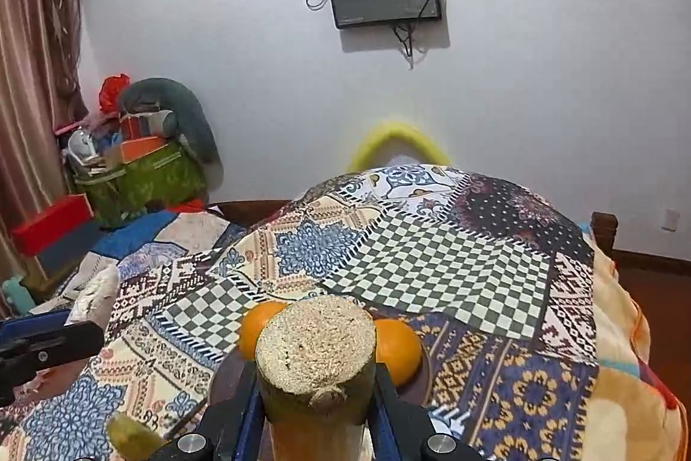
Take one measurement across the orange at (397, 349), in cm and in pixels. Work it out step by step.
Actual span ≈ 5.3 cm
Opposite edges: (397, 320), (399, 385)
Span in pixels = sqrt((399 - 397)^2 + (385 - 320)^2) = 65 px
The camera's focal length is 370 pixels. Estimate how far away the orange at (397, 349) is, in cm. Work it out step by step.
Depth = focal length * actual span / span in pixels = 370 * 5.3 / 65 = 30.2 cm
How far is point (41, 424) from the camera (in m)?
0.284
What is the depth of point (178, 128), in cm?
155.9
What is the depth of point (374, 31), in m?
1.134
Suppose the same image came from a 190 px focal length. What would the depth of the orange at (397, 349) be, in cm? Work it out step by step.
Depth = focal length * actual span / span in pixels = 190 * 5.3 / 65 = 15.5 cm
